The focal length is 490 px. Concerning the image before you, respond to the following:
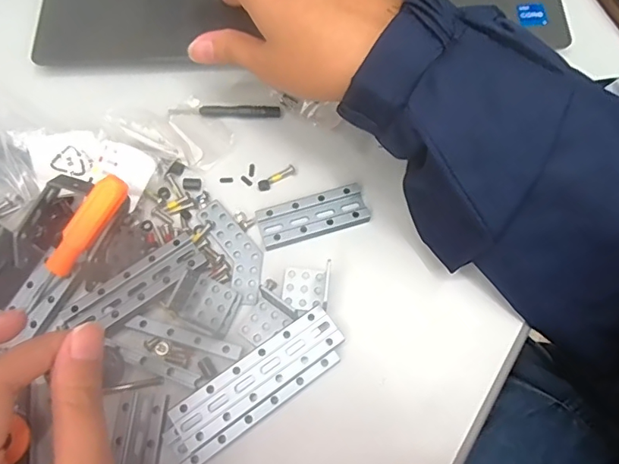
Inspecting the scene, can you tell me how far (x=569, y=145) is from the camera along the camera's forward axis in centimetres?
22.6

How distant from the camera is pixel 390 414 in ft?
0.833

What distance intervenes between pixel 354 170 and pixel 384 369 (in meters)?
0.120

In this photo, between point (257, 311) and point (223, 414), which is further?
point (257, 311)

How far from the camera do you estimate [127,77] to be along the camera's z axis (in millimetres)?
327

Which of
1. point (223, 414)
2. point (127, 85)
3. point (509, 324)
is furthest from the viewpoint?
point (127, 85)

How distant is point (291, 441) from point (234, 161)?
16.6 cm

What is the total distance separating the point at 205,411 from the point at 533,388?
0.290m

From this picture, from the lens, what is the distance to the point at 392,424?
252mm

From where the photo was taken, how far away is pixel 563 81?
22.1cm

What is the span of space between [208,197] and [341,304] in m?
0.103

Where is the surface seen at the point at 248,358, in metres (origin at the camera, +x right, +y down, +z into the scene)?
(-0.032, 0.067, 0.254)

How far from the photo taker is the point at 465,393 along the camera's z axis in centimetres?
26.0

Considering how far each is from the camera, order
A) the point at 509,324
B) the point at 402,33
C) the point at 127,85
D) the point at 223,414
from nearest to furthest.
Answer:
the point at 402,33 → the point at 223,414 → the point at 509,324 → the point at 127,85

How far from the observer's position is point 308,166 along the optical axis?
0.999 feet

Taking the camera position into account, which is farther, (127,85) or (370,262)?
(127,85)

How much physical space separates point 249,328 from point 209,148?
0.386ft

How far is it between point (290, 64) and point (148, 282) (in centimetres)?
14.0

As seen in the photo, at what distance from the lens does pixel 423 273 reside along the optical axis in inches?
11.08

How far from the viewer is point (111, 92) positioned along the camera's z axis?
1.058 feet

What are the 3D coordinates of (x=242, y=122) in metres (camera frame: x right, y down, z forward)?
(-0.043, -0.071, 0.312)

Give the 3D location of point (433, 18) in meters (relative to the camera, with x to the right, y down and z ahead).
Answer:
(0.054, -0.093, 0.215)

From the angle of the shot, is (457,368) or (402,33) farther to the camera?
(457,368)
